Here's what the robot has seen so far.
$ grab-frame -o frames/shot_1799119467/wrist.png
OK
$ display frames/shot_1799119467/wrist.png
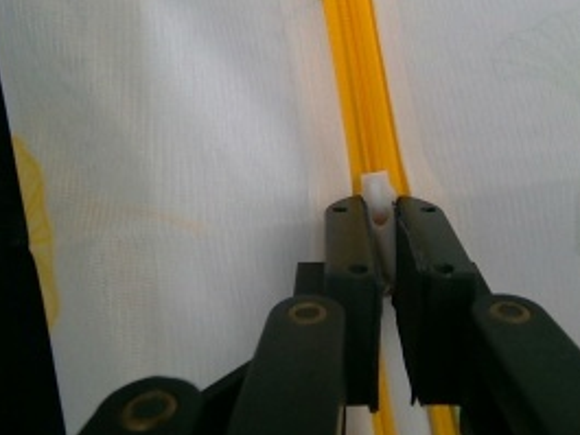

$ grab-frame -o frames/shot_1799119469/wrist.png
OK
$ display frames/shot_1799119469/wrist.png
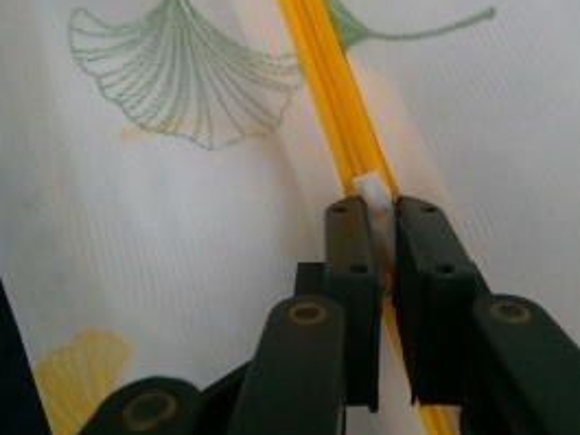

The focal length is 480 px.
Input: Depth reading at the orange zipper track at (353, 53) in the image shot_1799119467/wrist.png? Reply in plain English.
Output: 3.9 in, roughly.
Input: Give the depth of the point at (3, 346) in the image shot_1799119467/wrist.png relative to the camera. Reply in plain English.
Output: Its depth is about 4.9 in.
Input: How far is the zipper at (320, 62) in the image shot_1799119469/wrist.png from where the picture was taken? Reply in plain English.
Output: Roughly 3.9 in.
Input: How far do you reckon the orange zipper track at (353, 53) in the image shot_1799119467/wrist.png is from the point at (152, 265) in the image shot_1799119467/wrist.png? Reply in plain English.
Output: Straight line: 2.7 in.
